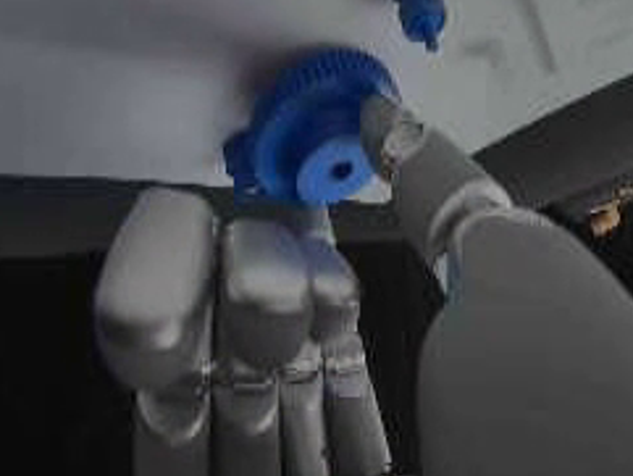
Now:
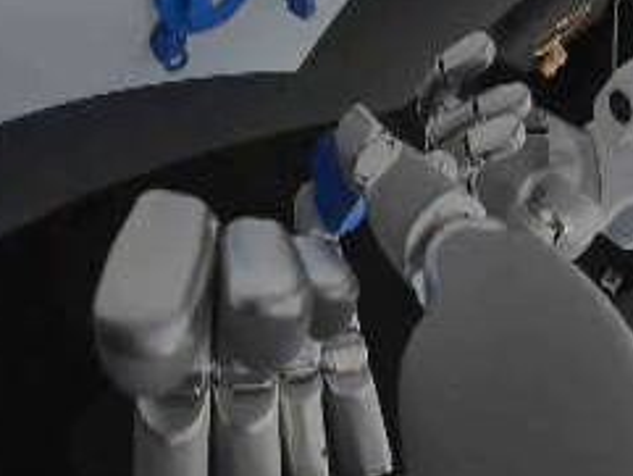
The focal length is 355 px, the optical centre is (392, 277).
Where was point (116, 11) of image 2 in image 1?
[180, 108]
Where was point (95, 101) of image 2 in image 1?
[135, 184]
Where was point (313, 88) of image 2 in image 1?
[388, 218]
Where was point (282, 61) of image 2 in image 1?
[368, 196]
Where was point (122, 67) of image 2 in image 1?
[176, 167]
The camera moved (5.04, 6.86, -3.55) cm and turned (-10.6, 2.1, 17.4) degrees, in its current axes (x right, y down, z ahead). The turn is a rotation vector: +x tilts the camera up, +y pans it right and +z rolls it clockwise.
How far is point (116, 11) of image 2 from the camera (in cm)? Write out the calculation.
Match in image 1: (180, 108)
Lens distortion: too large to triangulate
Depth ~ 12.9 cm
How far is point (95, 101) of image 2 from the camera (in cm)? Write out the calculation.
Match in image 1: (135, 184)
Lens distortion: too large to triangulate
Depth ~ 16.9 cm
